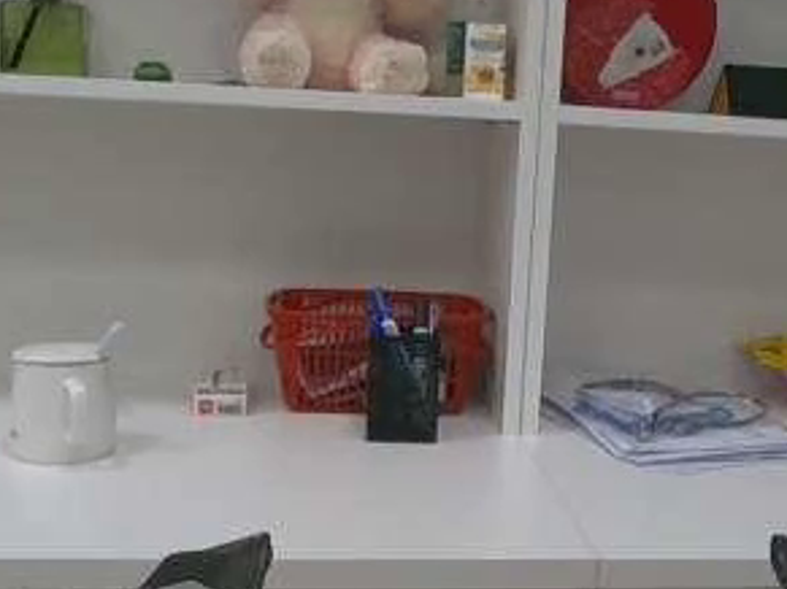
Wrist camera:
Jaw opening for the white mug near column 66, row 406? Round it.

3 inches

What is the true length of the dark pen holder near column 404, row 401, not its size in pixels? Round it.

4 inches

Looking at the dark pen holder near column 404, row 401, how wide is it? Round it.

3 inches

What's the distance to the dark pen holder near column 404, row 401 from the camera position? Round it.

42 inches

